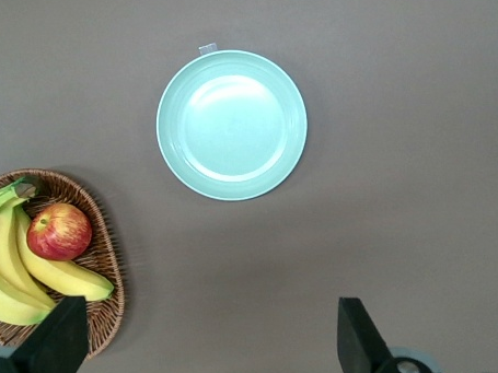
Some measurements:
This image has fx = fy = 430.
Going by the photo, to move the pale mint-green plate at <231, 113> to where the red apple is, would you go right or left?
left

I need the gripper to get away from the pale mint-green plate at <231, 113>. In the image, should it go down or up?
down

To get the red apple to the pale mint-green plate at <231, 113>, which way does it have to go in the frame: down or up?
up

